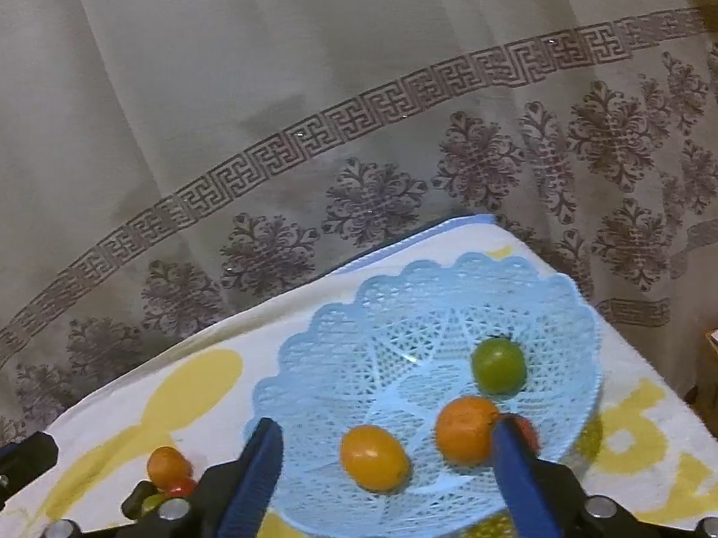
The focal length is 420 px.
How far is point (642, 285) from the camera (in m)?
0.522
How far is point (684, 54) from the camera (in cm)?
44.1
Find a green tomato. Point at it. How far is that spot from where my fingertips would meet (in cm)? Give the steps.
Where the fingertips would meet: at (388, 437), depth ~ 12.9 cm
Green tomato: at (498, 366), depth ~ 23.8 cm
Forward = object depth - fingertip depth = 23.8 - 12.9 = 10.9 cm
Right of the fingertips ~ 6.5 cm
Down from the fingertips ~ -1.1 cm
Total distance = sqrt(forward**2 + right**2 + down**2) = sqrt(10.9**2 + 6.5**2 + (-1.1)**2) = 12.7 cm
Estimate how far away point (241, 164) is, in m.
0.469
